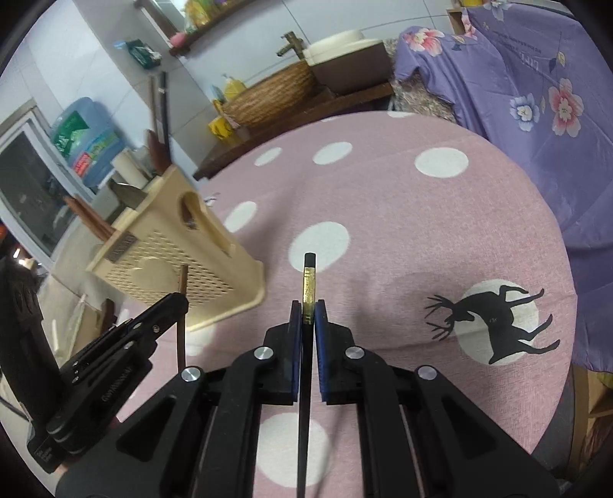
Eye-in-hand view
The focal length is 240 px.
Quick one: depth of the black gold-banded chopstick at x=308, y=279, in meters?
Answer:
0.130
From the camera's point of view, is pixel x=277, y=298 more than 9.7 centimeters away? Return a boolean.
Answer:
true
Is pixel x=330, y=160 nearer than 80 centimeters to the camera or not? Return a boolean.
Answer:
true
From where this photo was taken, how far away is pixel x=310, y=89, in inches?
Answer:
26.8
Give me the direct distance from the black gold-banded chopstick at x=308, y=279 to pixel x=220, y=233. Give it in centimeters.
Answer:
13.0
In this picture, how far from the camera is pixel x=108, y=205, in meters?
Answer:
0.671
